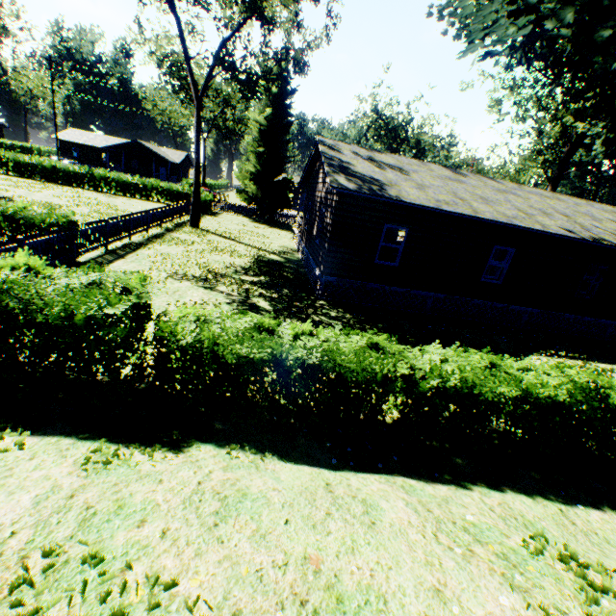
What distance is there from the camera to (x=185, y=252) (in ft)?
52.9

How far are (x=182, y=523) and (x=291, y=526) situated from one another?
3.42ft

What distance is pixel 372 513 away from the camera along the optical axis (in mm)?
3385

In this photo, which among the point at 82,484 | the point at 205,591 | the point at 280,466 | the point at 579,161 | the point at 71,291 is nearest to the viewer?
the point at 205,591

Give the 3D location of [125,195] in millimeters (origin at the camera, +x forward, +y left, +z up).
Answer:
(33000, 19542, 12014)

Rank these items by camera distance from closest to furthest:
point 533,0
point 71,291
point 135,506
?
point 135,506 → point 71,291 → point 533,0

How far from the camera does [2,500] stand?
2.96m

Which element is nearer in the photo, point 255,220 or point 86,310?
point 86,310

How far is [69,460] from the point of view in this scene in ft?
12.4

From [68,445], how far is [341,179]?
10325 millimetres

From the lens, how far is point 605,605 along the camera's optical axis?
2.78 metres

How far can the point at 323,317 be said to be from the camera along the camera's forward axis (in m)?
11.4

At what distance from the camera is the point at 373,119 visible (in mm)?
49562

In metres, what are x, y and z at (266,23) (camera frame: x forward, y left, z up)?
(20.70, 2.81, 19.12)

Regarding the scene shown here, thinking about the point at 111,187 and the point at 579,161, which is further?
the point at 111,187

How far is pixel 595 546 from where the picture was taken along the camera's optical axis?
171 inches

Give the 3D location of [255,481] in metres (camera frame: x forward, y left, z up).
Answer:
(3.87, 0.66, -2.18)

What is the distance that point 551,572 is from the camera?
118 inches

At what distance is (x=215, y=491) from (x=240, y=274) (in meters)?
11.6

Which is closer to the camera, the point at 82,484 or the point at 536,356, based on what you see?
the point at 82,484

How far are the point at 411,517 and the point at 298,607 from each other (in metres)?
1.74

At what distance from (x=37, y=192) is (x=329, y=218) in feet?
86.7

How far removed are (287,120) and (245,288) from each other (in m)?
28.0
